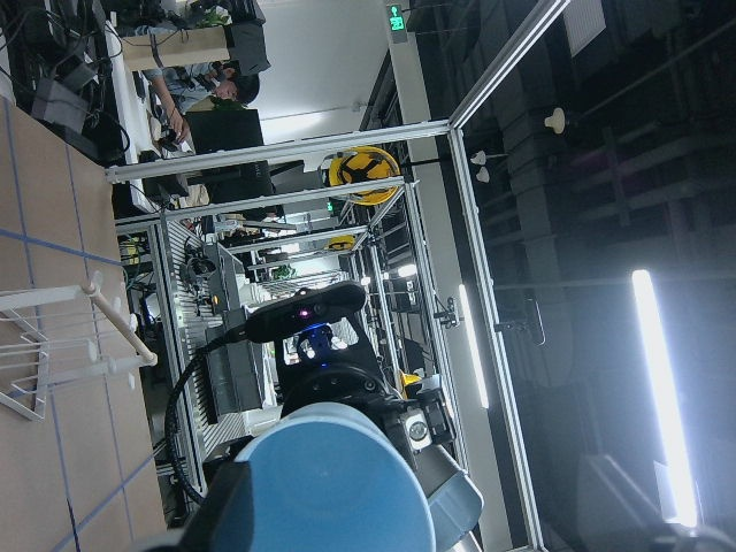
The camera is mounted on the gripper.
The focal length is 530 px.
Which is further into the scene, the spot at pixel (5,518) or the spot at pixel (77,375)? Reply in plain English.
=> Of the spot at pixel (5,518) and the spot at pixel (77,375), the one farther from the camera is the spot at pixel (77,375).
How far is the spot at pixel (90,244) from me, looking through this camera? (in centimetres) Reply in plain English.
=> The depth of the spot at pixel (90,244) is 113.5 cm.
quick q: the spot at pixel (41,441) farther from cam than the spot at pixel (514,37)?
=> no
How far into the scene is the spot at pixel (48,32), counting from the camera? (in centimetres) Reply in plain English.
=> The camera depth at the spot at pixel (48,32) is 98.3 cm.
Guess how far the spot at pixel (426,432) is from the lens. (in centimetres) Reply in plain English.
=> The camera sees the spot at pixel (426,432) at a depth of 26.4 cm.
